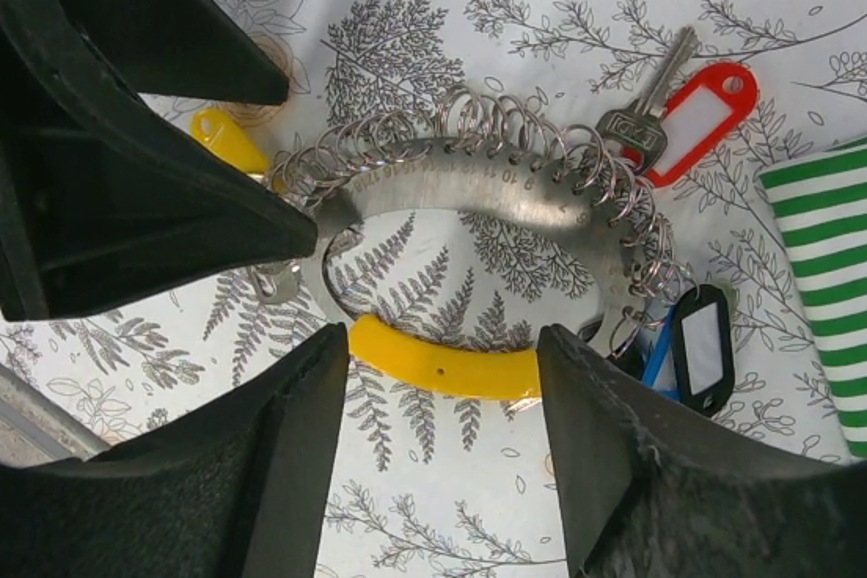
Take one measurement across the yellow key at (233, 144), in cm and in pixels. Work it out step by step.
Real size ~ 3.7 cm
Edge pixels: (197, 115), (265, 170)
Size in the image = sqrt((265 - 197)**2 + (170 - 115)**2) = 87 px
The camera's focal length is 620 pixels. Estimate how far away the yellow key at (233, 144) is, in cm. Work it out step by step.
Distance = focal length * real size / size in the image = 620 * 3.7 / 87 = 26.4 cm
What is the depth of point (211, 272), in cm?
19.0
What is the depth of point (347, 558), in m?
0.25
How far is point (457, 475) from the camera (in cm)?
23.6
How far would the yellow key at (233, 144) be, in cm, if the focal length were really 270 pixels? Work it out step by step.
Distance = focal length * real size / size in the image = 270 * 3.7 / 87 = 11.5 cm
